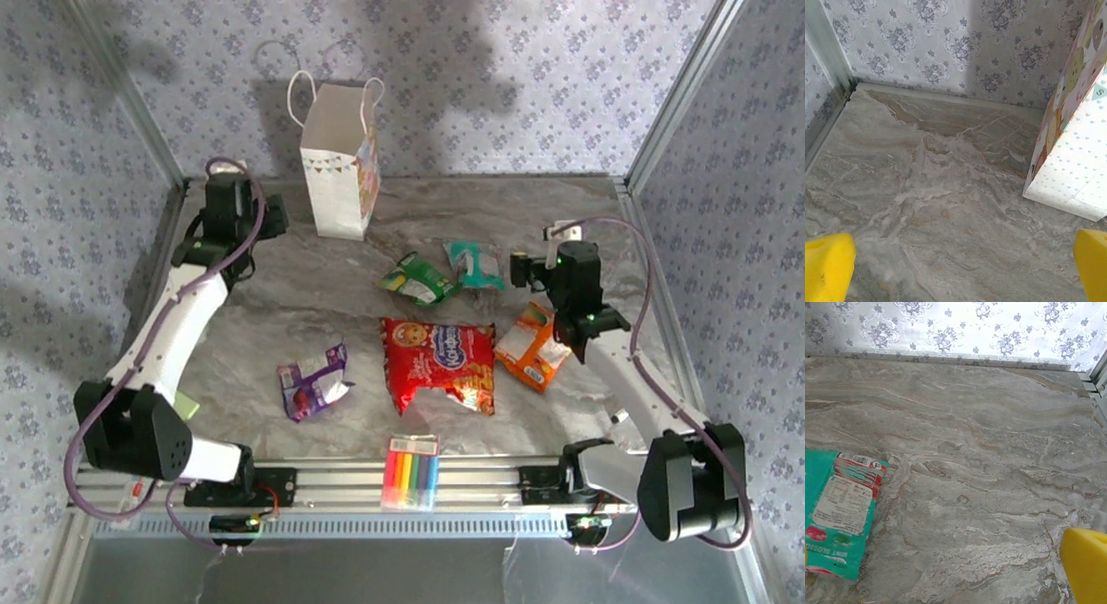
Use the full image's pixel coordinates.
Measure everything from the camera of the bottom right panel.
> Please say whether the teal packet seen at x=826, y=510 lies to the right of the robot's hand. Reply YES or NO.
NO
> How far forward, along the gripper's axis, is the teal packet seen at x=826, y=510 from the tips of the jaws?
around 0.129 meters
